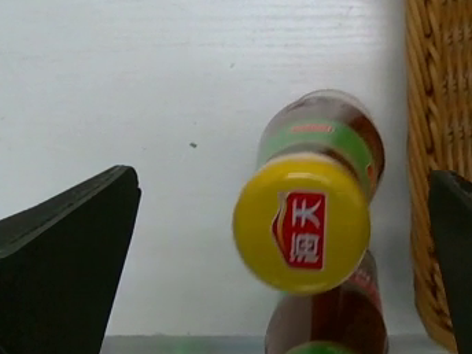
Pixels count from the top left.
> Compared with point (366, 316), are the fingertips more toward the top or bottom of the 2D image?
Top
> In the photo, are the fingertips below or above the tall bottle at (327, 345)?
Above
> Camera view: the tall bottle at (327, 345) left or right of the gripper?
Right
